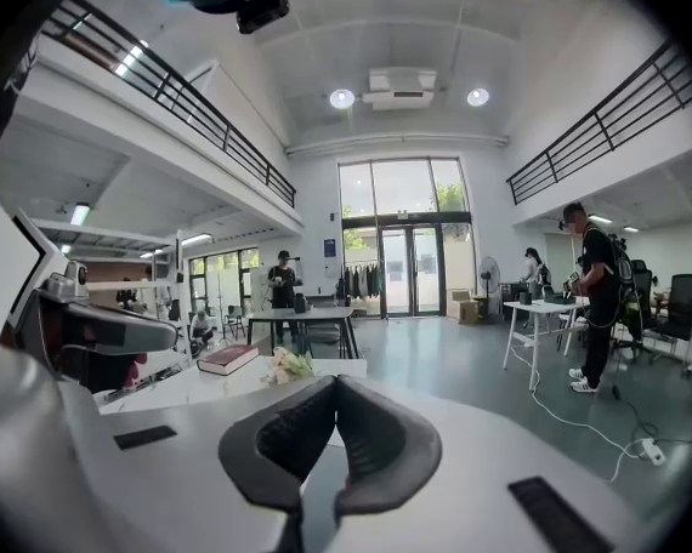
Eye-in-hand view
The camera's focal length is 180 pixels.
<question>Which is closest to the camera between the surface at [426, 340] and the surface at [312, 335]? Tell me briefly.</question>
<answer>The surface at [312, 335] is the nearer one.</answer>
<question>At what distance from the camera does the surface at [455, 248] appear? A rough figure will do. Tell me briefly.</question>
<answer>461 centimeters or so.</answer>
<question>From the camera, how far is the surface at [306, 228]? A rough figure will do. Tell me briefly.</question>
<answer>490 centimeters, roughly.</answer>
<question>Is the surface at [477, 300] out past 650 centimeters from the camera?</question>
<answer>no</answer>
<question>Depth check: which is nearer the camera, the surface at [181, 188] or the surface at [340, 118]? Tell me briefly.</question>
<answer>The closer one is the surface at [181, 188].</answer>
